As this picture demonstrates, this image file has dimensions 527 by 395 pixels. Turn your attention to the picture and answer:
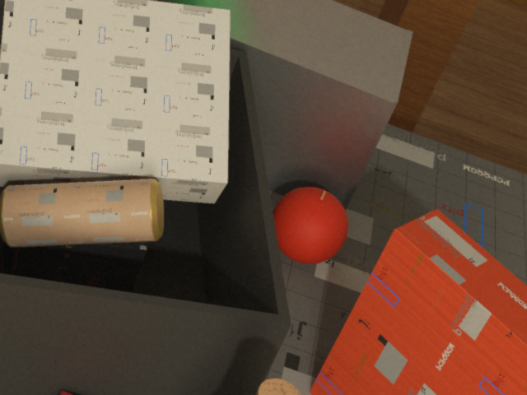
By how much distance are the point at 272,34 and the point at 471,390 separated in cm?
46.7

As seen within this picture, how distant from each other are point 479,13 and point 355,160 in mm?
2719

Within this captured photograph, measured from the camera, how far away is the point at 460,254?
954 millimetres

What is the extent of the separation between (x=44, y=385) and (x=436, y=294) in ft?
1.070

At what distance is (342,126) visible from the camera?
123.0 centimetres

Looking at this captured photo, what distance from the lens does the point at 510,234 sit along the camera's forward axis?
138.3 centimetres

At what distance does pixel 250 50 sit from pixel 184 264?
235 millimetres

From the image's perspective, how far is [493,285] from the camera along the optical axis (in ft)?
3.075

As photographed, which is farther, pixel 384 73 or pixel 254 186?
pixel 384 73

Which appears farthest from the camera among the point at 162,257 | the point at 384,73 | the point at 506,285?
the point at 384,73

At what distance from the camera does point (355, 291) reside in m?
1.214

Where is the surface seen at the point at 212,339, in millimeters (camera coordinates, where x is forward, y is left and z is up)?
(896, 40, -111)

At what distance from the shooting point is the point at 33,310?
2.803 feet

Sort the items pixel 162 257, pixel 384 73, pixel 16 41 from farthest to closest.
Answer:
pixel 384 73 > pixel 162 257 > pixel 16 41

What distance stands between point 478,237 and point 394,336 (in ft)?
1.322

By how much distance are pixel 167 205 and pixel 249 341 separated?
0.346 metres

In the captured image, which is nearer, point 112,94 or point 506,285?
point 506,285

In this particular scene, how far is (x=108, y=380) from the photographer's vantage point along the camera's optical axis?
0.915 metres

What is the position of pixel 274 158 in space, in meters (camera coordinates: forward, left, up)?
(1.272, -0.012, 0.043)

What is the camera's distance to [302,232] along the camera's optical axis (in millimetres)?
1172

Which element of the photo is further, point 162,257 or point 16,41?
point 162,257

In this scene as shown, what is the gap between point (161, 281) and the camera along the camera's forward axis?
1.130m

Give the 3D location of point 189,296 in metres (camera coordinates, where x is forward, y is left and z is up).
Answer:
(1.125, 0.072, -0.097)
